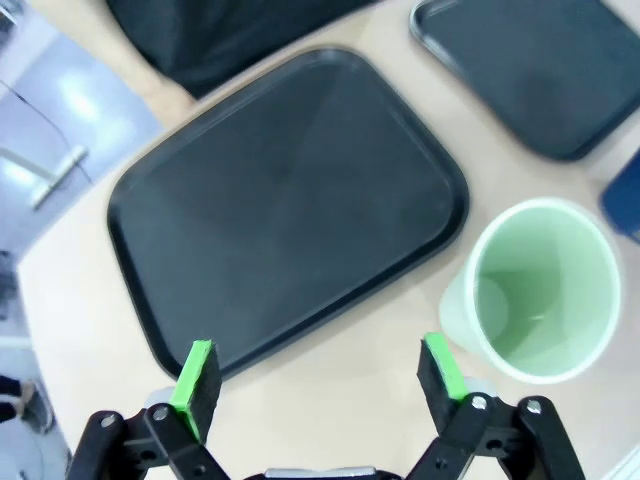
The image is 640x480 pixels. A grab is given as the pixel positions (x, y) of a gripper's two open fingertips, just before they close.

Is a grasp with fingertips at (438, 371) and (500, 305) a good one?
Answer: Yes

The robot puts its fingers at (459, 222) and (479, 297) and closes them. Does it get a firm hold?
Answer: No

